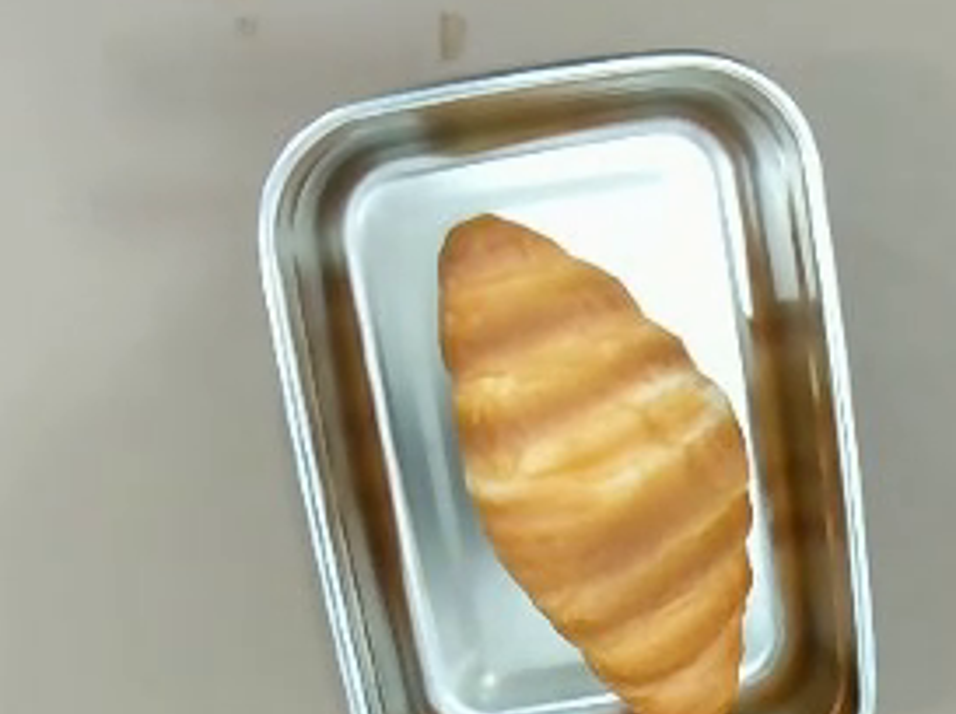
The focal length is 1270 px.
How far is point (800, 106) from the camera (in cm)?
31.7
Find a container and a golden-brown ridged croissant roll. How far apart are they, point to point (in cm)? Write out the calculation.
Container: pixel (670, 166), depth ≈ 32.0 cm
Golden-brown ridged croissant roll: pixel (600, 446), depth ≈ 29.6 cm
Offset across the image ≈ 7.7 cm
Depth offset = 32.0 − 29.6 = 2.4 cm
Distance = √(offset across the image² + depth offset²) = √(7.7² + 2.4²) = 8.1 cm
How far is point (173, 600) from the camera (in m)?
0.351
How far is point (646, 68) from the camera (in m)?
0.293
